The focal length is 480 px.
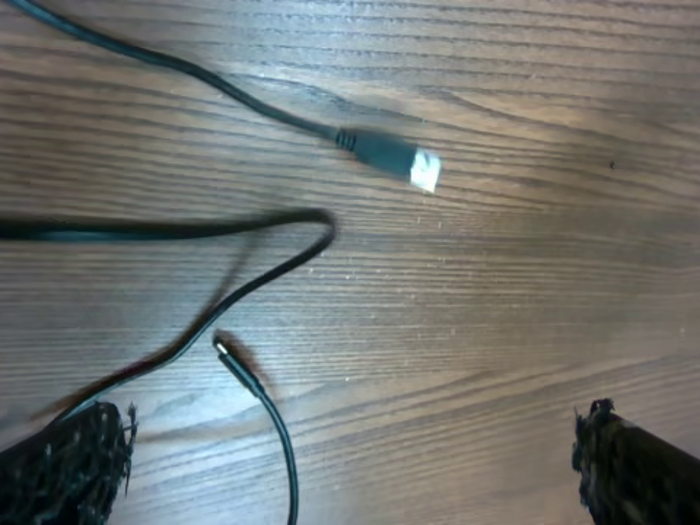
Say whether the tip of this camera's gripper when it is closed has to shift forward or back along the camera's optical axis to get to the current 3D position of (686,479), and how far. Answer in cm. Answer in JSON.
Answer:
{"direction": "back", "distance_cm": 2.9}

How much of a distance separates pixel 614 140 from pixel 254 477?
286 millimetres

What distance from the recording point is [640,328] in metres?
0.330

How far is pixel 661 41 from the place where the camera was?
0.816ft

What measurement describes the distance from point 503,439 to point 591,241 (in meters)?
0.151

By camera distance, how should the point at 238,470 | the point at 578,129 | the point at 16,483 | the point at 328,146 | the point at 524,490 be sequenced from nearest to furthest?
the point at 16,483 < the point at 328,146 < the point at 578,129 < the point at 238,470 < the point at 524,490

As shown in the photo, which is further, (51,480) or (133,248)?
(133,248)

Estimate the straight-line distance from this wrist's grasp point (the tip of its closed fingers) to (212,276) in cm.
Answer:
15.1

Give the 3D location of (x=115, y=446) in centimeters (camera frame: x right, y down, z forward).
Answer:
(-4.6, 3.6, 9.3)

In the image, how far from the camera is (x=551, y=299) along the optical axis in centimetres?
29.6

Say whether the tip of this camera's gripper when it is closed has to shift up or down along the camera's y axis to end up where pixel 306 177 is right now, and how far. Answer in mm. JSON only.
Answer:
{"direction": "up", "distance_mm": 74}

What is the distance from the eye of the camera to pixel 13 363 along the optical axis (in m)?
0.217

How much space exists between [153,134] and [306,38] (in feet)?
0.249

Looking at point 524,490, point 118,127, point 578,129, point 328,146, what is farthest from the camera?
point 524,490

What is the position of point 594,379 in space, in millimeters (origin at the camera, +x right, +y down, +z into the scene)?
(176, 85, 337)

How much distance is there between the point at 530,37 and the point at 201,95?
157 millimetres

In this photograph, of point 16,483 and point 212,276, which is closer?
point 16,483

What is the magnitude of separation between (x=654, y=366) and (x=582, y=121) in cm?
21.0

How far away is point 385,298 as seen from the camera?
0.261 metres

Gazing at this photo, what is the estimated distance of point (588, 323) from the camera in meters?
0.313

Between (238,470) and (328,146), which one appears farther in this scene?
(238,470)

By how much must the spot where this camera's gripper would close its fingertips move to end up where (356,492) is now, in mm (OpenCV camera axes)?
(3, 118, 216)

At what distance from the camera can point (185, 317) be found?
23.2 cm

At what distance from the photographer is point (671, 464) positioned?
70 mm

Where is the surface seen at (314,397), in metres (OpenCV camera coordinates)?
(-0.020, 0.077, 0.273)

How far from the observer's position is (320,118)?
0.704 ft

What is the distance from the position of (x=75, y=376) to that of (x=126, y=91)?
0.445ft
